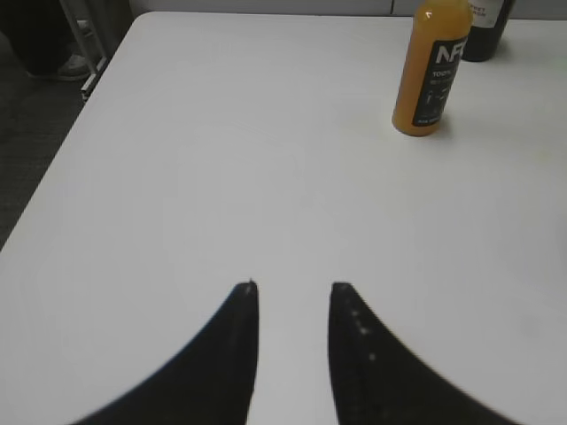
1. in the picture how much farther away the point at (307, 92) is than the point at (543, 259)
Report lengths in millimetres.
182
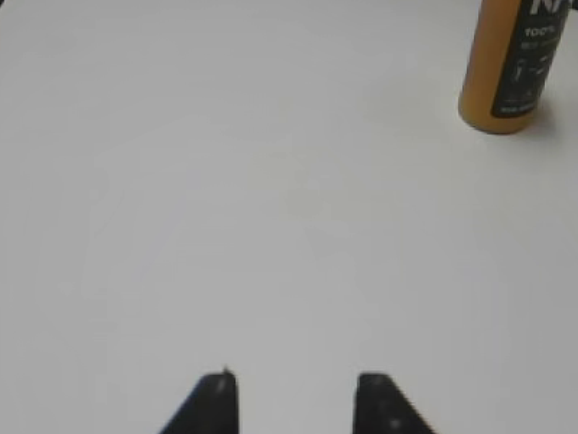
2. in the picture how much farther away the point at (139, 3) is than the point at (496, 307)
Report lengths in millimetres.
240
